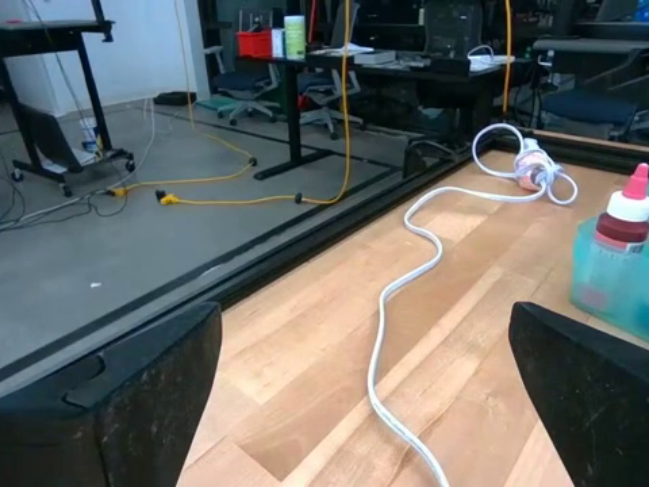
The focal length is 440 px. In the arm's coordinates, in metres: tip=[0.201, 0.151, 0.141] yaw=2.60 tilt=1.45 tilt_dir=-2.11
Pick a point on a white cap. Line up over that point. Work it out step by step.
White cap: pixel (630, 210)
Where the gripper would land: below the image
Offset right in the image ≈ 0.209 m
Offset up in the image ≈ 0.207 m
Image right, in the arm's axes = (cos(yaw), sin(yaw)) = (cos(2.60), sin(2.60)) = (-0.857, 0.516)
Image up, in the arm's axes = (-sin(yaw), cos(yaw)) = (-0.516, -0.857)
Move = offset right × image right + offset up × image up = 0.209 × (-0.857, 0.516) + 0.207 × (-0.516, -0.857) = (-0.286, -0.070) m
Goal = tip + move = (0.201, 0.151) + (-0.286, -0.070) = (-0.085, 0.081) m
Length of the move = √((-0.286)² + (-0.070)²) = 0.294 m
Lined up before the move (within 0.02 m)? 0.294 ≥ 0.02, so no
